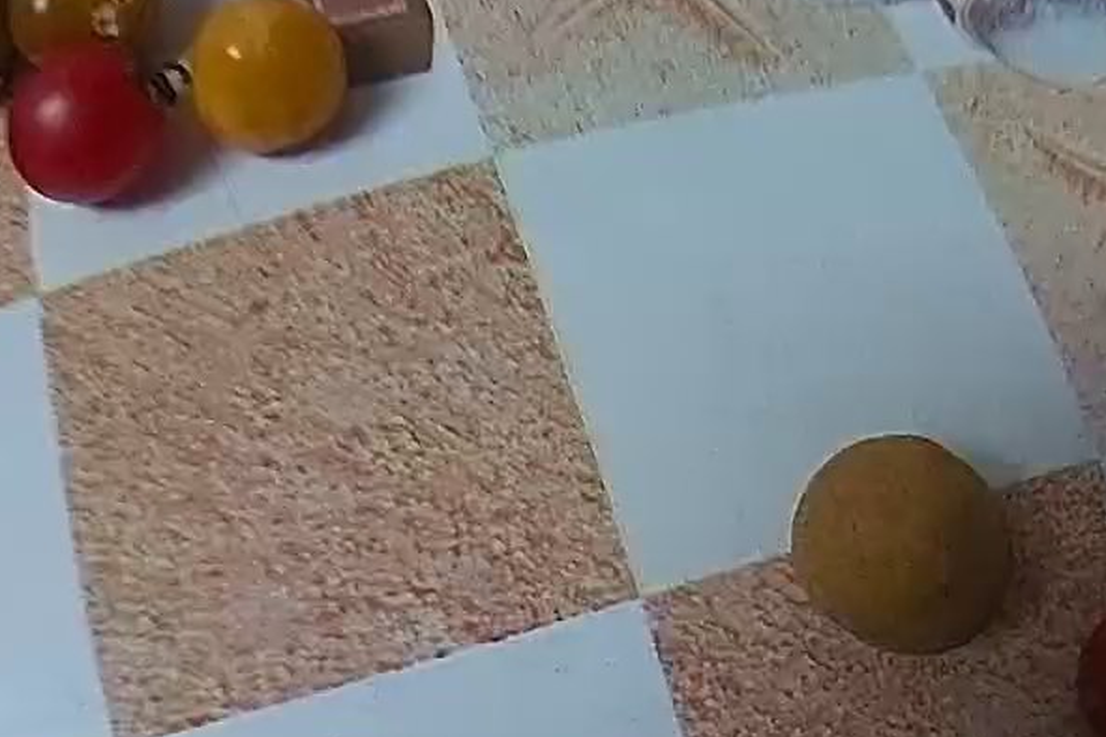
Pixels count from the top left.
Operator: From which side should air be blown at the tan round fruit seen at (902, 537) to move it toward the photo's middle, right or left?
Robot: right
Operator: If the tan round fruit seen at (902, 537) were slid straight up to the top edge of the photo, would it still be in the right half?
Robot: yes
